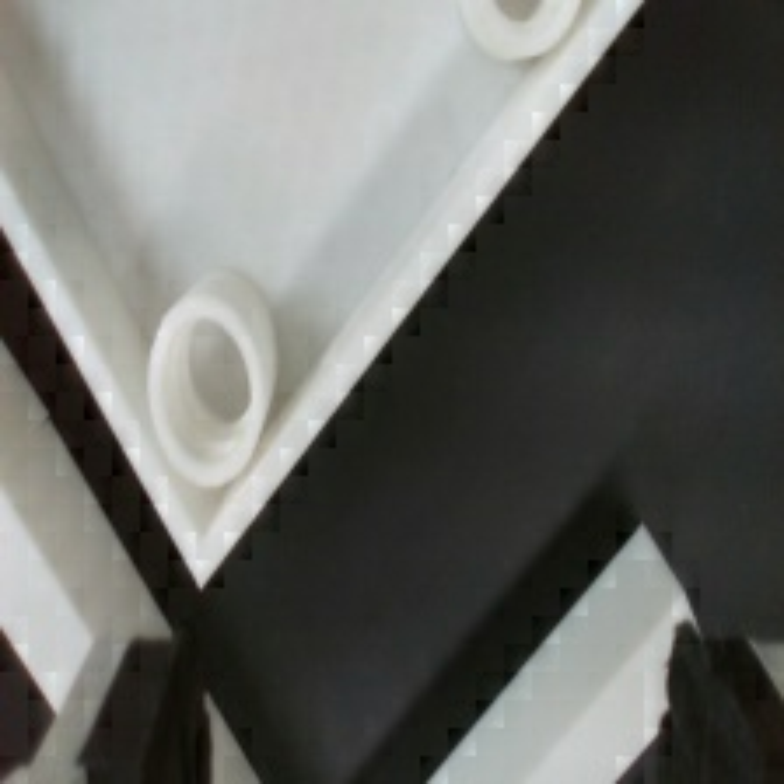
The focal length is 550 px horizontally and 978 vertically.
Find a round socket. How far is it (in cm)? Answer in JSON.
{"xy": [211, 369], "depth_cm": 18.8}
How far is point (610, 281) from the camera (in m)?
0.190
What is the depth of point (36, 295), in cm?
18.4
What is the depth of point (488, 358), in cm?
19.3
